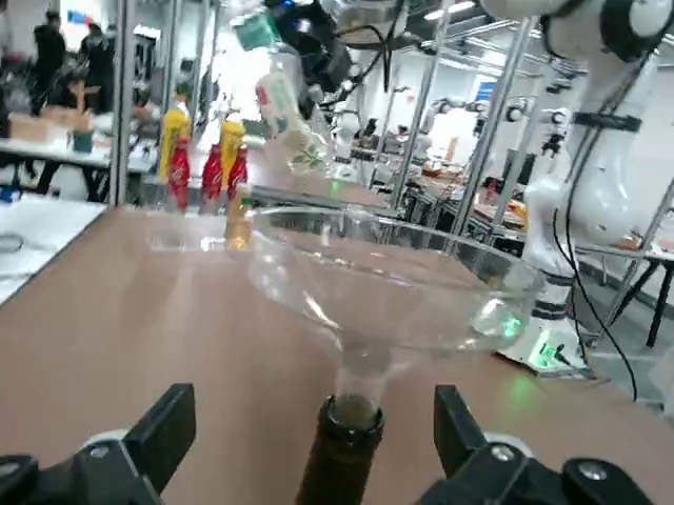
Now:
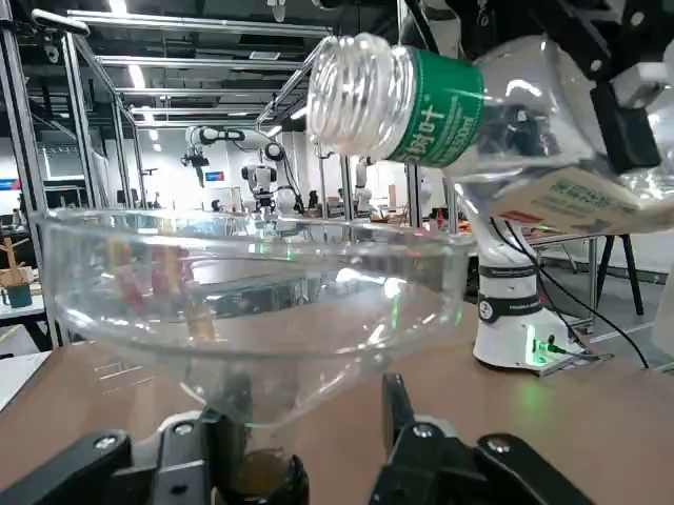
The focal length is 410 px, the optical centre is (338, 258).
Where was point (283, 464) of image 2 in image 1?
[378, 410]
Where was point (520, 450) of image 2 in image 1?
on the gripper
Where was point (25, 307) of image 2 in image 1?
[87, 155]
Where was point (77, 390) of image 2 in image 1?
[127, 251]
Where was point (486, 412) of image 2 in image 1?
[478, 391]
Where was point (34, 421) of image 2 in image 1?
[91, 267]
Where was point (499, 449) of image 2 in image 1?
on the gripper
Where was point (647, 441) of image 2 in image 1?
hidden
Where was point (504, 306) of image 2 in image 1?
hidden
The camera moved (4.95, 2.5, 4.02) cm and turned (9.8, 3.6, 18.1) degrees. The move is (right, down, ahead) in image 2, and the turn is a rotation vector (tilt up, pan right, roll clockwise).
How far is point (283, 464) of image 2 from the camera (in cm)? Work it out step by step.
Match in image 1: (378, 410)
Lens distortion: small
Corrected for the turn = (378, 410) rotated by (-9.8, -3.6, -18.1) degrees = (415, 475)
Parallax in x = 415 - 283 = 132 px
Pixels from centre = 415 - 338 = 77 px
Depth = (focal length * move right - pixels from centre * move ahead) / parallax = (410 * 4.95 - 77 * 4.02) / 132 = (2029.5 - 309.54) / 132 = 1719.96 / 132 = 13.0 cm
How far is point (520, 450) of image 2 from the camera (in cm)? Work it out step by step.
Match in image 1: it moves with the camera, so can't triangulate
Estimated depth ~ 9.7 cm
